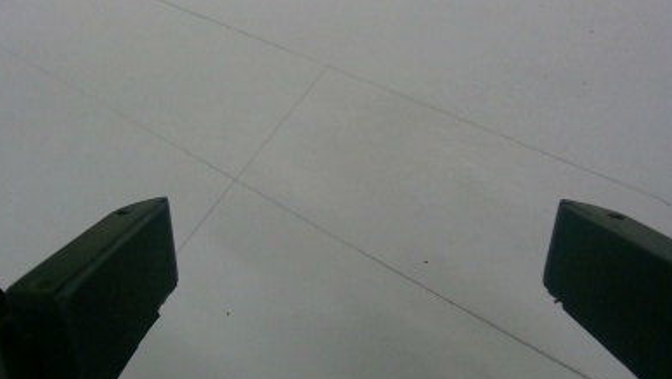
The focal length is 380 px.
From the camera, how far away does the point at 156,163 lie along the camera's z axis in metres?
0.21

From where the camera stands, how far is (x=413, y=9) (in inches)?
9.94

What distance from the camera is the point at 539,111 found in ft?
0.69

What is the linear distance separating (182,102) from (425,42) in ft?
0.51

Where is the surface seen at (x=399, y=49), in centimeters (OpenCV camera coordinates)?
(3.9, -8.8, 23.7)

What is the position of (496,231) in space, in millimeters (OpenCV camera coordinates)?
(76, 20, 181)

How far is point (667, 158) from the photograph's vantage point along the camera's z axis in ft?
0.63

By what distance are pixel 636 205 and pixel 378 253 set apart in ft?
0.41

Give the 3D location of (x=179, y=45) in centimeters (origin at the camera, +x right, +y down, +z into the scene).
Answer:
(-10.7, -9.9, 25.4)

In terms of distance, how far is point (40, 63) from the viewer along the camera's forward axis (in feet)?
0.84

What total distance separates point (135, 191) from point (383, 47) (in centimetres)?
17.1

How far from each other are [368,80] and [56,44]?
0.23m

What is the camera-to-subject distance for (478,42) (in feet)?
0.77

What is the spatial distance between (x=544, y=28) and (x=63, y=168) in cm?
30.3

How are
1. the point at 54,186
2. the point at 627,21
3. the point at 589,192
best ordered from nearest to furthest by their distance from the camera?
the point at 589,192
the point at 54,186
the point at 627,21

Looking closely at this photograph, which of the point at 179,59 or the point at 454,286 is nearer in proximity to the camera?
the point at 454,286

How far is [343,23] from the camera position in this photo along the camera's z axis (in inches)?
9.91

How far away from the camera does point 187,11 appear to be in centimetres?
26.9

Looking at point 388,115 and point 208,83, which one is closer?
point 388,115

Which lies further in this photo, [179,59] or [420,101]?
[179,59]

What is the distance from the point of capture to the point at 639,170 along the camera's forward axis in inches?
7.46

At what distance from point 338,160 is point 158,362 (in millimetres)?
130

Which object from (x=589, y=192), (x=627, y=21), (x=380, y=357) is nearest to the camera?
(x=380, y=357)
